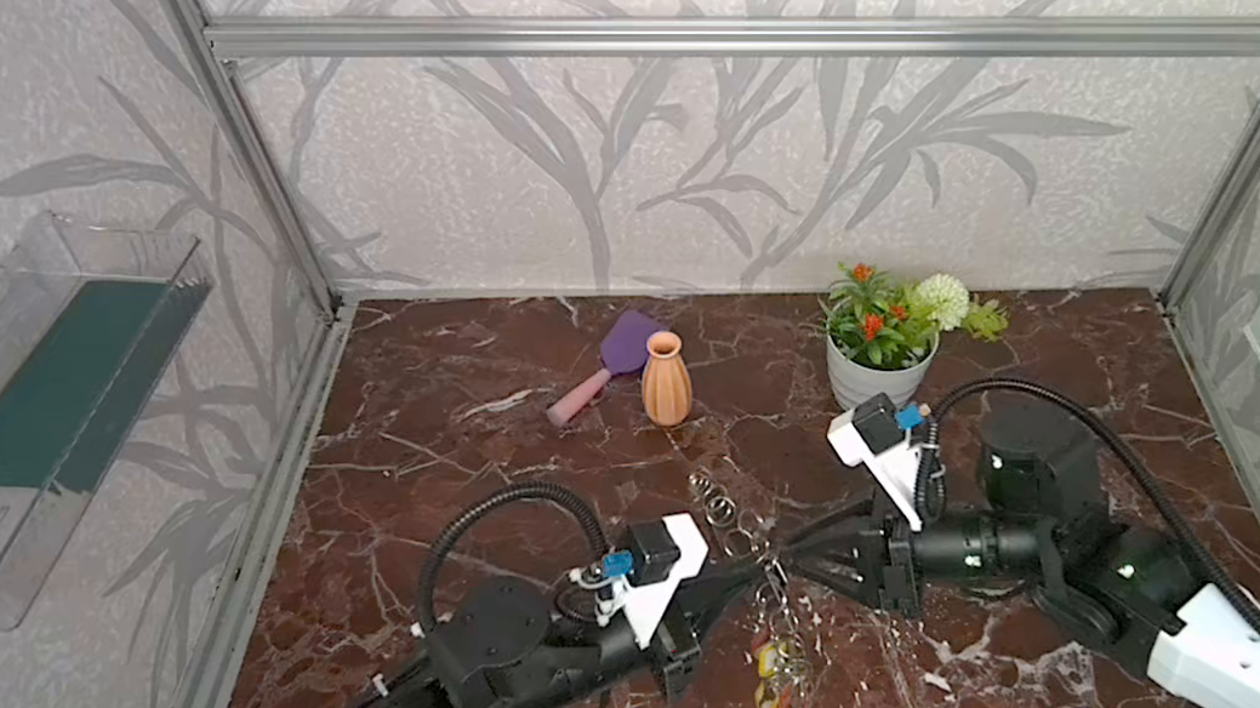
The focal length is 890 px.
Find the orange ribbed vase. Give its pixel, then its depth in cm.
(667, 390), 103.4 cm
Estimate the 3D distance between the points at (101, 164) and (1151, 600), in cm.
94.5
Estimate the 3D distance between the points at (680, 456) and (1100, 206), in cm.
64.1
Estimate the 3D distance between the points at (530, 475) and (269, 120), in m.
0.517
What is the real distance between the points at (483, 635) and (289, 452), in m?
0.713
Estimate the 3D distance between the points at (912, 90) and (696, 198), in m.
0.295
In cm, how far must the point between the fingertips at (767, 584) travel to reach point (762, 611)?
2.8
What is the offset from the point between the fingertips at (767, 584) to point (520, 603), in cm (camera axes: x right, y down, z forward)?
-15.3, -1.6, -11.4
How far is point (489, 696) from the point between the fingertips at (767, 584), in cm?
21.0
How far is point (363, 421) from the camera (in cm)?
110.2
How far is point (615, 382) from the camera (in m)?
1.144
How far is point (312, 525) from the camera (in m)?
1.008
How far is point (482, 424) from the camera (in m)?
1.100
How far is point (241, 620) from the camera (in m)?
0.958
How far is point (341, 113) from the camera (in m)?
1.049
